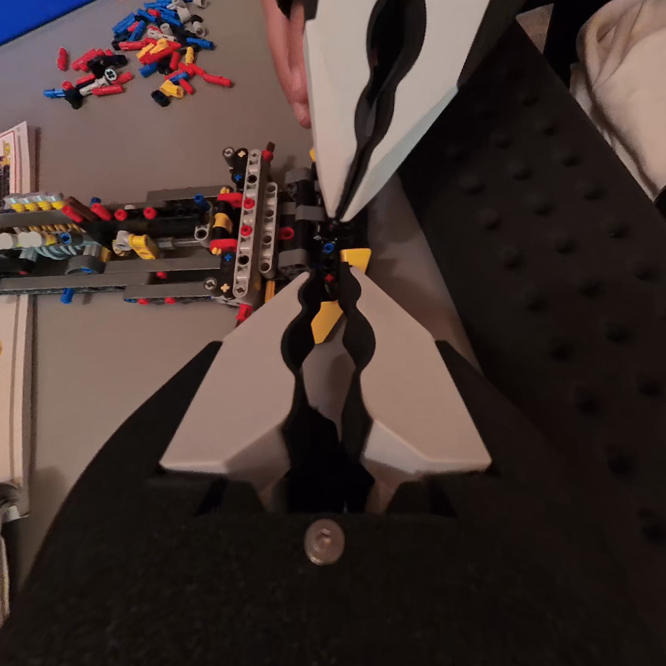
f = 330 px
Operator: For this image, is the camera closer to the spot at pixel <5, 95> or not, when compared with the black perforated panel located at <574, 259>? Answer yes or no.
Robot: no
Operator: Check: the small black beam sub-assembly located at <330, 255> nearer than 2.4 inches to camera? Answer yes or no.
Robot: no
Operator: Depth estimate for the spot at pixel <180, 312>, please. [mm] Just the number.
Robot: 186
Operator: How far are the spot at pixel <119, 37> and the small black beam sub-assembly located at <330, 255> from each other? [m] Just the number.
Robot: 0.291
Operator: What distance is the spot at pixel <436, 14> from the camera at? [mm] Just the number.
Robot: 108
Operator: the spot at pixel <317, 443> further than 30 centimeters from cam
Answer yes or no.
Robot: no
